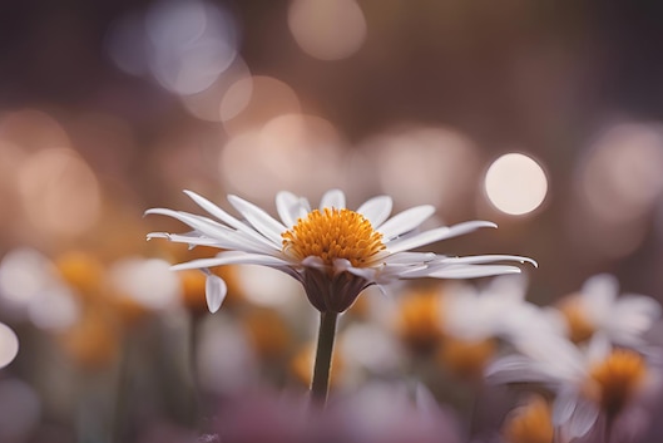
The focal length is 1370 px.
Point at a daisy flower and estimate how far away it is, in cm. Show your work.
Position in the image: (330, 246)
Edges: (149, 235), (533, 261)
Size in pixels = sqrt((533 - 149)^2 + (261 - 235)^2) = 385 px
True size: about 4.7 cm
Distance from the camera = focal length * true size / size in pixels = 1370 * 4.7 / 385 = 16.7 cm
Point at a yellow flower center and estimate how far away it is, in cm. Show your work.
Position in the image: (334, 237)
Edges: (281, 235), (381, 240)
Size in pixels = sqrt((381 - 281)^2 + (240 - 235)^2) = 100 px
True size: about 1.3 cm
Distance from the camera = focal length * true size / size in pixels = 1370 * 1.3 / 100 = 17.8 cm
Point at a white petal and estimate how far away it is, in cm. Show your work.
Position in the image: (217, 231)
Edges: (148, 210), (273, 250)
Size in pixels = sqrt((273 - 148)^2 + (250 - 210)^2) = 131 px
True size: about 1.5 cm
Distance from the camera = focal length * true size / size in pixels = 1370 * 1.5 / 131 = 15.7 cm
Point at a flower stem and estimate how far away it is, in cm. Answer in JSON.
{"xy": [323, 358], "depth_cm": 14.6}
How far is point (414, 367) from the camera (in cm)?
21.7
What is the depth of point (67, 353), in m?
0.22
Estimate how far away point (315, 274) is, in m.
0.16
